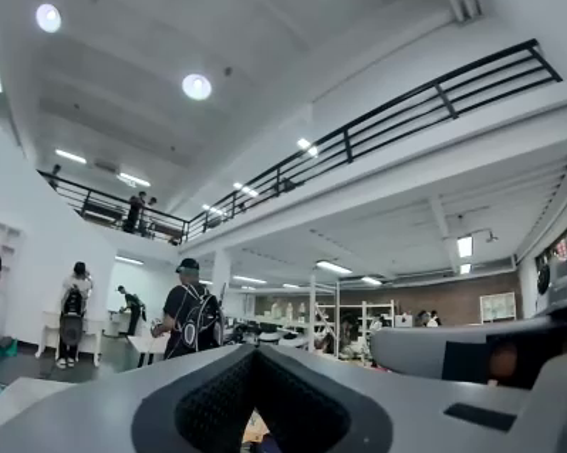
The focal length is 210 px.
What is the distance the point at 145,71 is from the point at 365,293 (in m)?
8.300

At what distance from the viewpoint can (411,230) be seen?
132.33 inches

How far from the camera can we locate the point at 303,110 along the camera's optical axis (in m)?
3.866

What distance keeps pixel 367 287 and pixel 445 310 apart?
2351 millimetres

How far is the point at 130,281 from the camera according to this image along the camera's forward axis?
4475mm

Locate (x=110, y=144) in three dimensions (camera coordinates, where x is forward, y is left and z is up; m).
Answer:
(4.816, 4.898, 2.487)

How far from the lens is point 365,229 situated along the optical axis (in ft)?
11.175

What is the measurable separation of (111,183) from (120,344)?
4.575 metres

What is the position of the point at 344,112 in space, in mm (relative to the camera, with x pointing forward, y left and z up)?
(3414, -1060, 1918)

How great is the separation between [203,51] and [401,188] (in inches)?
166.42

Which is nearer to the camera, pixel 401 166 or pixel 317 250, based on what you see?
pixel 401 166

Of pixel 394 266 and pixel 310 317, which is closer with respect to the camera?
pixel 310 317

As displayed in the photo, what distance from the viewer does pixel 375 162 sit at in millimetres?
2179

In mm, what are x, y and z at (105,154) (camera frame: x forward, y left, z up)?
(4999, 5230, 2286)

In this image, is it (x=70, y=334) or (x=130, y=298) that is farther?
(x=130, y=298)

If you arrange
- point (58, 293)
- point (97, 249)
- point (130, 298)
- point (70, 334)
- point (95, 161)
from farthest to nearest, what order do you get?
point (95, 161)
point (130, 298)
point (97, 249)
point (58, 293)
point (70, 334)

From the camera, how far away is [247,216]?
3486mm

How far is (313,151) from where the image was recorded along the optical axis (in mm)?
3413

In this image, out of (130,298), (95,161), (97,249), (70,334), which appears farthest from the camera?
(95,161)

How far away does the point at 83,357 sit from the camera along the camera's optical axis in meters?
2.260

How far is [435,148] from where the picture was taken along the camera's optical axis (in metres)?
1.797

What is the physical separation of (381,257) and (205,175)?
16.238 feet

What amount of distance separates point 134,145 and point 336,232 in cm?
588.5
